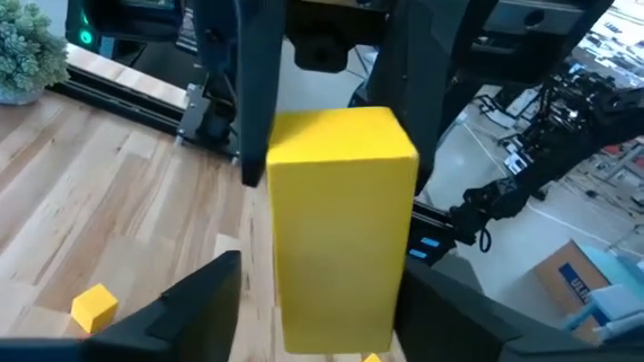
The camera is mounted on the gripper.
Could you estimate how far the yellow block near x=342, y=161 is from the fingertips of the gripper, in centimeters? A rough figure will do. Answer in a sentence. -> The gap from the gripper tips to the yellow block near x=342, y=161 is around 5 cm.
